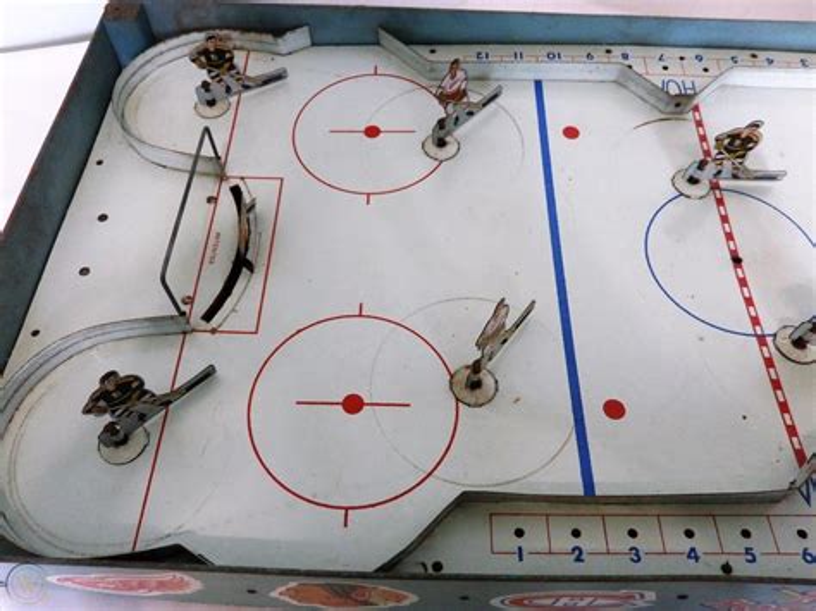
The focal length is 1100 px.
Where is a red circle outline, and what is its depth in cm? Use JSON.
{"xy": [372, 503], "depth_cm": 68.6}
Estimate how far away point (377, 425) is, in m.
0.71
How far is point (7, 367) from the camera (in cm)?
74.2
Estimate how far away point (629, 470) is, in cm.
69.7
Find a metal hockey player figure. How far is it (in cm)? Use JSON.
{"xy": [131, 412], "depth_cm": 69.3}
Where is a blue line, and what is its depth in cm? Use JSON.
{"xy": [563, 298], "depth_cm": 76.6}
